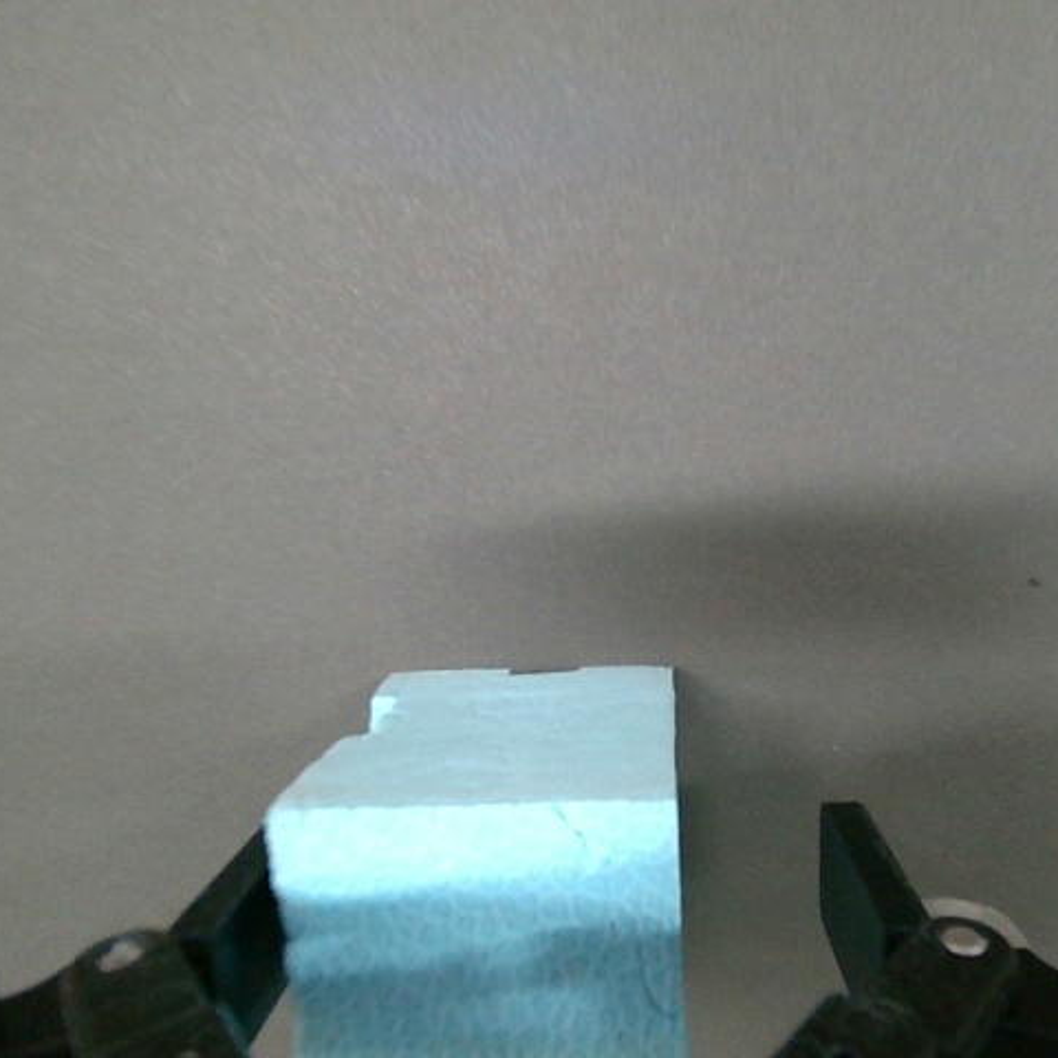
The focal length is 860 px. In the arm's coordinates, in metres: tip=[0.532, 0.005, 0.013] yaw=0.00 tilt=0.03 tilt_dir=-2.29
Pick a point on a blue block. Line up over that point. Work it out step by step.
Blue block: at (494, 860)
Going straight down, the gripper lands at: (574, 861)
Error right in the image ≈ -0.006 m
Error up in the image ≈ 0.026 m
Image right, in the arm's axes = (cos(yaw), sin(yaw)) = (cos(0.00), sin(0.00)) = (1.000, 0.000)
Image up, in the arm's axes = (-sin(yaw), cos(yaw)) = (0.000, 1.000)
Move = error right × image right + error up × image up = -0.006 × (1.000, 0.000) + 0.026 × (0.000, 1.000) = (-0.006, 0.026) m
Target = tip + move = (0.532, 0.005) + (-0.006, 0.026) = (0.526, 0.031) m
Distance to move = √((-0.006)² + 0.026²) = 0.027 m
Lined up before the move (within 0.02 m)? 0.027 ≥ 0.02, so no
